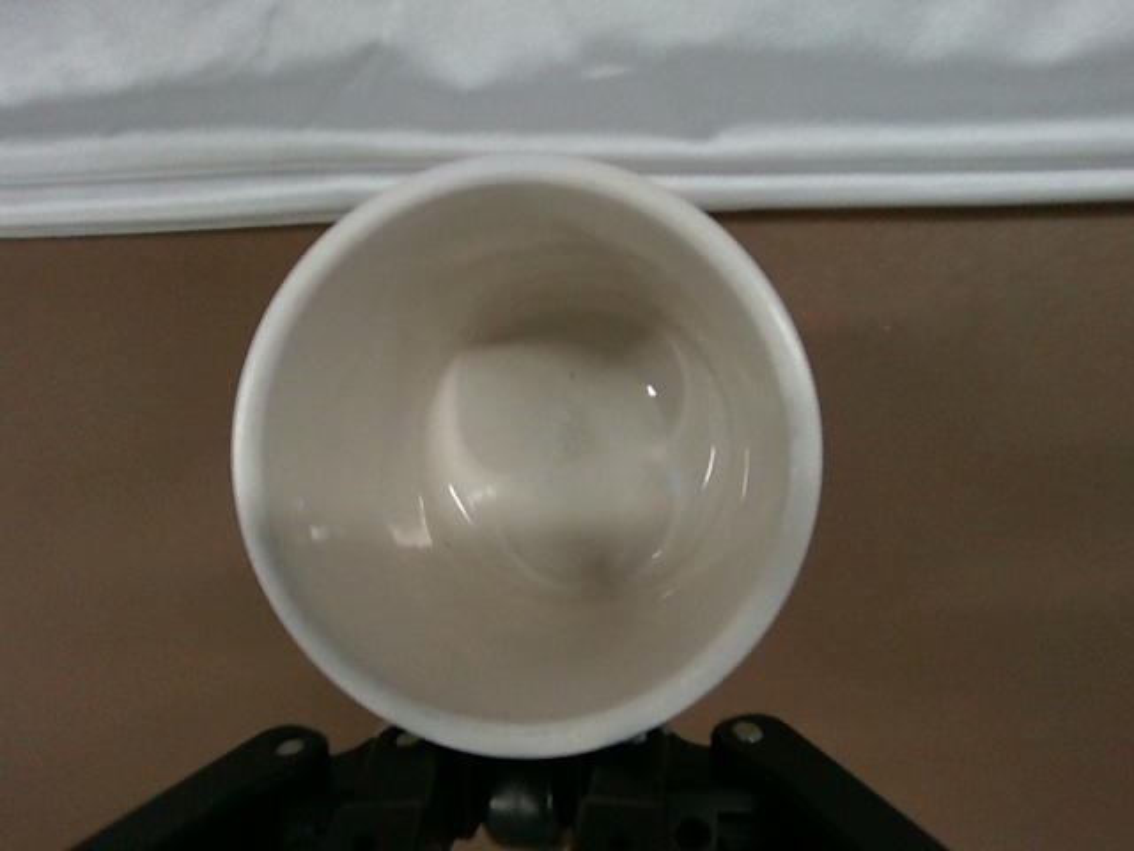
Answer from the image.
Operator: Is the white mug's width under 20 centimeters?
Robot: Yes
